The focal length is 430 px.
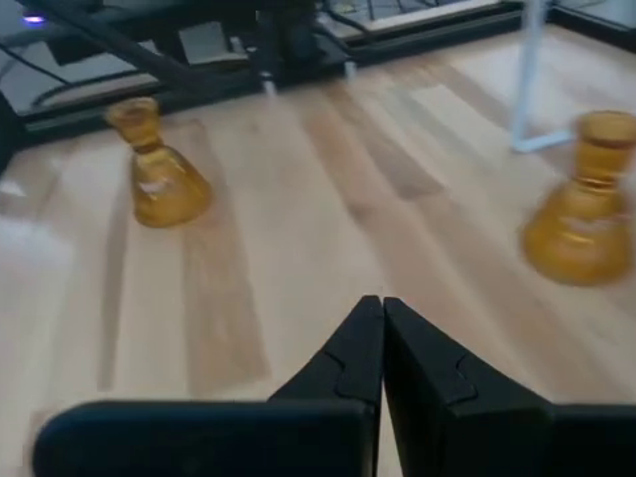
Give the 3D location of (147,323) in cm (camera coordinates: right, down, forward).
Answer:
(-11.0, 5.6, 28.4)

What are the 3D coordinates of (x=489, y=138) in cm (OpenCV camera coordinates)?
(15.9, -9.2, 38.8)

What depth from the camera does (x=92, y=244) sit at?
35.8 centimetres

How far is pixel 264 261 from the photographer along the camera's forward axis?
311 millimetres

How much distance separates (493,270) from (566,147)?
168 mm

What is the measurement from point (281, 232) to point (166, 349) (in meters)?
0.118

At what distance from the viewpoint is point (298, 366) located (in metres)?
0.242

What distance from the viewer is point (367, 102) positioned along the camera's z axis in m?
0.478

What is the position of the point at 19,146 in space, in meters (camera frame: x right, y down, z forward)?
(-0.347, -0.107, 0.516)

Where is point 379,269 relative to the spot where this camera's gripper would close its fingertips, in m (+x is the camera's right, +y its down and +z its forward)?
(0.025, 0.002, 0.180)

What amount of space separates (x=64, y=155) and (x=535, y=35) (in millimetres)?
483

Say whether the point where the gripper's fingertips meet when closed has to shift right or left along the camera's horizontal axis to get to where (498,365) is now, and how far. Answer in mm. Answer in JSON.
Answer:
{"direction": "right", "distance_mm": 80}

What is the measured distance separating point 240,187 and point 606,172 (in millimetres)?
279

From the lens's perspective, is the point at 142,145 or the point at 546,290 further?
the point at 142,145

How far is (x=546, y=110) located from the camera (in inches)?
16.12

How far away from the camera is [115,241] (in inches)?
14.04

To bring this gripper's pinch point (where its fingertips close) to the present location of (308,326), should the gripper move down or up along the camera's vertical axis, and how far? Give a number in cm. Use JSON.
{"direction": "down", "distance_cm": 3.4}

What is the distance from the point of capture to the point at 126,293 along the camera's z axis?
30.9 cm

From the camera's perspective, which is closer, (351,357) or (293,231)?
(351,357)

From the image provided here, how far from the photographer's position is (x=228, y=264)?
0.315 metres

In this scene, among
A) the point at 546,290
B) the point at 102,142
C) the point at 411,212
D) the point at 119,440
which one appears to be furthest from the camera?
the point at 102,142

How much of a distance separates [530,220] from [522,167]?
69mm

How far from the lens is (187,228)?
356 millimetres

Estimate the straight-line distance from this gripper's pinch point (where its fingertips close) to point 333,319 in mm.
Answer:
158

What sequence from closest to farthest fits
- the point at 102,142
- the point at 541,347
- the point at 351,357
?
the point at 351,357, the point at 541,347, the point at 102,142

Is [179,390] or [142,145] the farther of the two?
[142,145]

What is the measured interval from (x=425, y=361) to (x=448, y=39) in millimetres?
597
